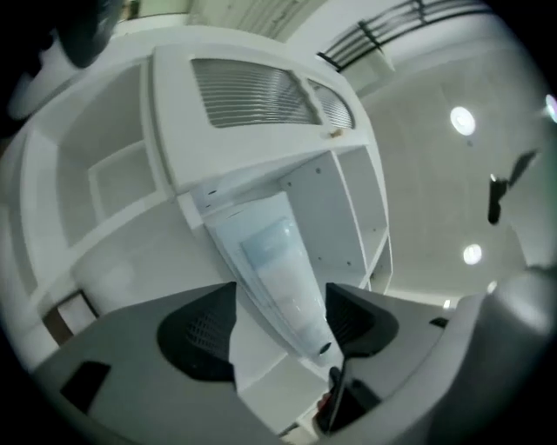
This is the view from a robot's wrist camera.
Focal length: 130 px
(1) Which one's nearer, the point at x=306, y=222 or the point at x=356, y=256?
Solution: The point at x=356, y=256.
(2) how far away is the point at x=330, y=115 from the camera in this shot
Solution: Roughly 286 mm.
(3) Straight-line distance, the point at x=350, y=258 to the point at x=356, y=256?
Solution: Roughly 25 mm.
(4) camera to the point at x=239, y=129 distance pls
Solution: Roughly 143 mm.
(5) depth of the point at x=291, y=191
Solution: Roughly 437 mm.
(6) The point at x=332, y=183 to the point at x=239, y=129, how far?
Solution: Roughly 252 mm.
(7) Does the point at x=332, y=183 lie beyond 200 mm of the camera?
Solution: Yes.
